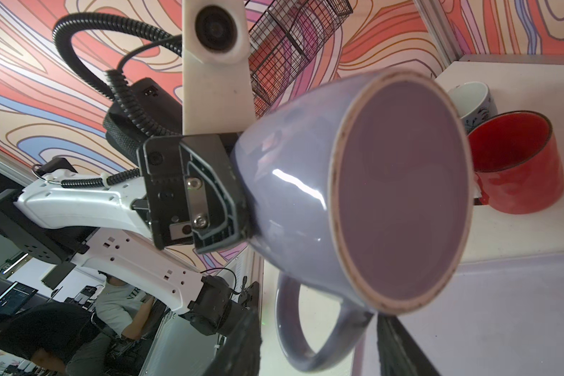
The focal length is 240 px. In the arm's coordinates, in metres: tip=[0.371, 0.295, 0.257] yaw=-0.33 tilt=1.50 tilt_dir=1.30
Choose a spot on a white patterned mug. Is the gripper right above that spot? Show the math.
White patterned mug: at (471, 101)
Going straight down, the gripper lands: below the picture
Error right in the picture ≈ 0.172 m
Error up in the picture ≈ 0.271 m
Picture right, in the arm's axes = (cos(yaw), sin(yaw)) = (cos(-0.33), sin(-0.33)) = (0.946, -0.324)
Picture up, in the arm's axes = (-sin(yaw), cos(yaw)) = (0.324, 0.946)
Move = error right × picture right + error up × picture up = 0.172 × (0.946, -0.324) + 0.271 × (0.324, 0.946) = (0.251, 0.201) m
Goal = tip + move = (0.371, 0.295) + (0.251, 0.201) = (0.622, 0.496) m
Length of the move = √(0.251² + 0.201²) = 0.322 m
Lined up (within 0.02 m)? 0.322 ≥ 0.02, so no
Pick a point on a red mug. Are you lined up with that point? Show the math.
Red mug: at (516, 165)
Going straight down, the gripper lands: below the picture
Error right in the picture ≈ 0.146 m
Error up in the picture ≈ 0.160 m
Picture right, in the arm's axes = (cos(yaw), sin(yaw)) = (cos(-0.33), sin(-0.33)) = (0.946, -0.324)
Picture up, in the arm's axes = (-sin(yaw), cos(yaw)) = (0.324, 0.946)
Move = error right × picture right + error up × picture up = 0.146 × (0.946, -0.324) + 0.160 × (0.324, 0.946) = (0.190, 0.104) m
Goal = tip + move = (0.371, 0.295) + (0.190, 0.104) = (0.561, 0.399) m
Length of the move = √(0.190² + 0.104²) = 0.217 m
Lined up (within 0.02 m)? 0.217 ≥ 0.02, so no
